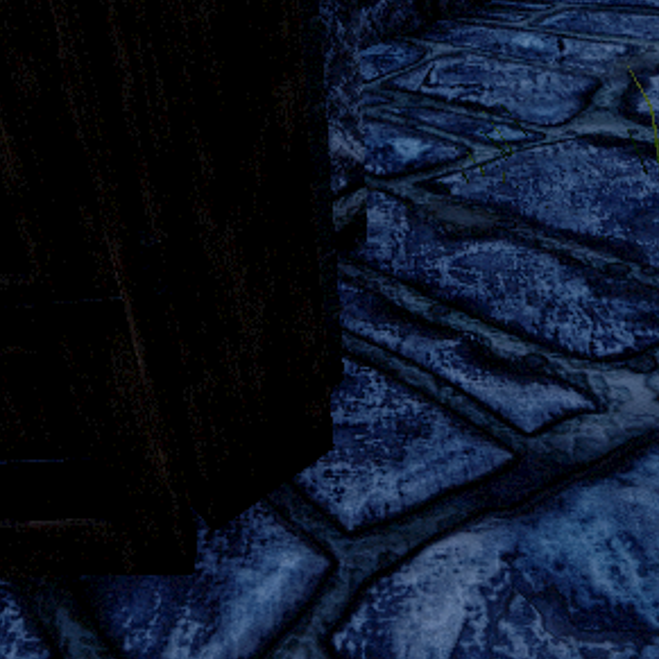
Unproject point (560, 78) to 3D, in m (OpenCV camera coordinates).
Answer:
(1.10, -1.26, 3.67)

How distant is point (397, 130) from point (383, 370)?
5.41ft

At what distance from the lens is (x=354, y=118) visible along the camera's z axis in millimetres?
2232

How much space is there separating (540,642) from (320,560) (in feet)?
1.35

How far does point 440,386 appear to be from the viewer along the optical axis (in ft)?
6.44

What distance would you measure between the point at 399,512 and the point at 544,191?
1552 millimetres

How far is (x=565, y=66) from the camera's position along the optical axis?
12.5 feet

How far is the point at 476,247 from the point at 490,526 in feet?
3.59

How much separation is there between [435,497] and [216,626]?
0.54 m

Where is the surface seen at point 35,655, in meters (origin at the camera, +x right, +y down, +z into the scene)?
(-0.57, 0.62, 1.40)

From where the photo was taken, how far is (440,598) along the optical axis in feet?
4.92

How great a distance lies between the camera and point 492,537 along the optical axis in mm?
1606

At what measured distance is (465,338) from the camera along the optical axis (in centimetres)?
211

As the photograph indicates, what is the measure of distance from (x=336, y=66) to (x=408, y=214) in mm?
750

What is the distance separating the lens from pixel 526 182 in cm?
282

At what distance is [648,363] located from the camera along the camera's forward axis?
201cm

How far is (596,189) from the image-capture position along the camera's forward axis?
2.75 metres

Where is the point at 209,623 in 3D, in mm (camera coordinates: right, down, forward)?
(-244, 556, 1455)
